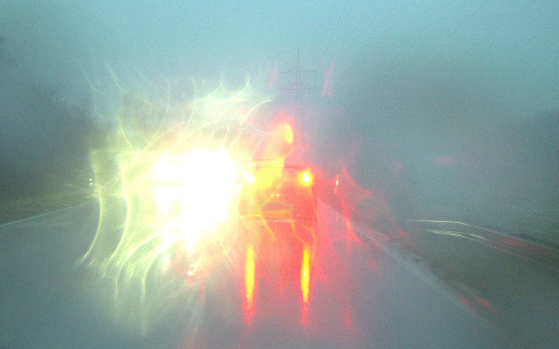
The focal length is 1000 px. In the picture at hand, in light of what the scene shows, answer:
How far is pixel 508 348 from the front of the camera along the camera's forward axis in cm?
795

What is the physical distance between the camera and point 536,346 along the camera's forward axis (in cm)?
814

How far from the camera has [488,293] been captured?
11085 mm

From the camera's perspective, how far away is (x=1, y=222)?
22070 millimetres

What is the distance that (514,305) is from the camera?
403 inches

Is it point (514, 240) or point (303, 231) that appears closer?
point (514, 240)

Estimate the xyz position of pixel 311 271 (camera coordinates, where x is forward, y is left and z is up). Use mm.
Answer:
(19953, -676, -1991)

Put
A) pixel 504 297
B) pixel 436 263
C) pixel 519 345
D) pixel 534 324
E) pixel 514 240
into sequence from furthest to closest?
pixel 436 263
pixel 514 240
pixel 504 297
pixel 534 324
pixel 519 345

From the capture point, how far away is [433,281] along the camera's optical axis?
1232cm

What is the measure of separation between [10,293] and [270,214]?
31.2 feet

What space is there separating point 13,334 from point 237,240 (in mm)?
11441

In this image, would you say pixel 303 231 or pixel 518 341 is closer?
pixel 518 341

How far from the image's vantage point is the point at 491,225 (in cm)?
1440

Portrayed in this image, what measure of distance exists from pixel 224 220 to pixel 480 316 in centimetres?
1095

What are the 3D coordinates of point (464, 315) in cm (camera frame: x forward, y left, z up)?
(983, -184, -142)

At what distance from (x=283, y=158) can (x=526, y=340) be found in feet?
40.0

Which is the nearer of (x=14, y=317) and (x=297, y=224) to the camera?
(x=14, y=317)

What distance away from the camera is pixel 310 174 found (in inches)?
798

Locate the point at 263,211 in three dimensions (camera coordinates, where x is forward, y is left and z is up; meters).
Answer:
(20.01, 0.28, -0.81)

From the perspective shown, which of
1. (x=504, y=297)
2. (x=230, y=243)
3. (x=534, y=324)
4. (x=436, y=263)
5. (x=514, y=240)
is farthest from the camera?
(x=230, y=243)

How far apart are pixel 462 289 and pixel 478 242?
6.39 ft

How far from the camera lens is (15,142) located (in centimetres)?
4309

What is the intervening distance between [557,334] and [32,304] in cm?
514
